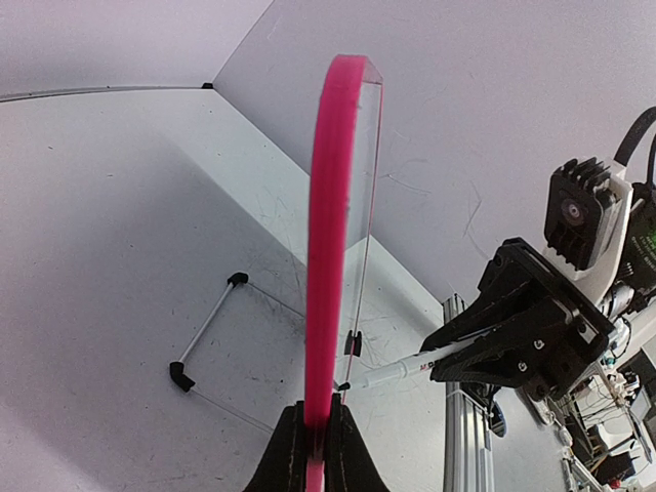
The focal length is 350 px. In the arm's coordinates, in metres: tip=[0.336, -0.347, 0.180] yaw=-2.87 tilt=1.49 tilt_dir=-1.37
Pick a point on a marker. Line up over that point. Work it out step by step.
Marker: at (413, 364)
Going straight down, the gripper lands: below the image
Error right in the image ≈ 0.065 m
Error up in the image ≈ 0.054 m
Image right, in the arm's axes = (cos(yaw), sin(yaw)) = (cos(-2.87), sin(-2.87)) = (-0.963, -0.268)
Image up, in the arm's axes = (-sin(yaw), cos(yaw)) = (0.268, -0.963)
Move = error right × image right + error up × image up = 0.065 × (-0.963, -0.268) + 0.054 × (0.268, -0.963) = (-0.048, -0.069) m
Target = tip + move = (0.336, -0.347) + (-0.048, -0.069) = (0.288, -0.416) m
Distance to move = √((-0.048)² + (-0.069)²) = 0.084 m
Already lined up (within 0.02 m)? 0.084 ≥ 0.02, so no
